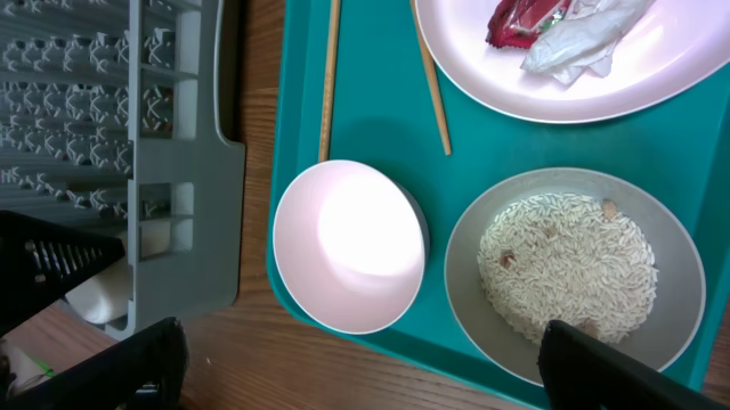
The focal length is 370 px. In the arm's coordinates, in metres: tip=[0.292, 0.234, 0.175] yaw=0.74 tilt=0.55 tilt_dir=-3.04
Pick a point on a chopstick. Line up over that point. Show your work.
Chopstick: pixel (429, 66)
Going straight down, the gripper lands at: (471, 237)
Gap right in the image ≈ -0.038 m
Gap up in the image ≈ 0.113 m
Image right, in the arm's axes = (cos(yaw), sin(yaw)) = (cos(0.74), sin(0.74)) = (0.738, 0.674)
Image up, in the arm's axes = (-sin(yaw), cos(yaw)) = (-0.674, 0.738)
Move = gap right · image right + gap up · image up = -0.038 · (0.738, 0.674) + 0.113 · (-0.674, 0.738) = (-0.104, 0.058) m
Target = tip + move = (0.292, 0.234) + (-0.104, 0.058) = (0.188, 0.292) m
Distance to move = √((-0.104)² + 0.058²) = 0.119 m
Lined up to begin with (within 0.02 m)? 0.119 ≥ 0.02, so no
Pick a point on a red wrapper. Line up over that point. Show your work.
Red wrapper: pixel (522, 18)
Going straight down, the gripper lands at: (471, 237)
Gap right in the image ≈ 0.023 m
Gap up in the image ≈ 0.131 m
Image right, in the arm's axes = (cos(yaw), sin(yaw)) = (cos(0.74), sin(0.74)) = (0.738, 0.674)
Image up, in the arm's axes = (-sin(yaw), cos(yaw)) = (-0.674, 0.738)
Move = gap right · image right + gap up · image up = 0.023 · (0.738, 0.674) + 0.131 · (-0.674, 0.738) = (-0.071, 0.112) m
Target = tip + move = (0.292, 0.234) + (-0.071, 0.112) = (0.221, 0.346) m
Distance to move = √((-0.071)² + 0.112²) = 0.133 m
Lined up to begin with (within 0.02 m)? 0.133 ≥ 0.02, so no
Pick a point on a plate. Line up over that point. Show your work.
Plate: pixel (673, 50)
Going straight down, the gripper lands at: (471, 237)
Gap right in the image ≈ 0.095 m
Gap up in the image ≈ 0.104 m
Image right, in the arm's axes = (cos(yaw), sin(yaw)) = (cos(0.74), sin(0.74)) = (0.738, 0.674)
Image up, in the arm's axes = (-sin(yaw), cos(yaw)) = (-0.674, 0.738)
Move = gap right · image right + gap up · image up = 0.095 · (0.738, 0.674) + 0.104 · (-0.674, 0.738) = (0.000, 0.141) m
Target = tip + move = (0.292, 0.234) + (0.000, 0.141) = (0.292, 0.375) m
Distance to move = √(0.000² + 0.141²) = 0.141 m
Lined up to begin with (within 0.02 m)? 0.141 ≥ 0.02, so no
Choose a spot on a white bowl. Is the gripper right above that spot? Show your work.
White bowl: pixel (350, 232)
Going straight down, the gripper lands at: (471, 237)
Gap right in the image ≈ -0.097 m
Gap up in the image ≈ -0.009 m
Image right, in the arm's axes = (cos(yaw), sin(yaw)) = (cos(0.74), sin(0.74)) = (0.738, 0.674)
Image up, in the arm's axes = (-sin(yaw), cos(yaw)) = (-0.674, 0.738)
Move = gap right · image right + gap up · image up = -0.097 · (0.738, 0.674) + (-0.009) · (-0.674, 0.738) = (-0.066, -0.072) m
Target = tip + move = (0.292, 0.234) + (-0.066, -0.072) = (0.226, 0.162) m
Distance to move = √((-0.066)² + (-0.072)²) = 0.098 m
Lined up (within 0.02 m)? 0.098 ≥ 0.02, so no
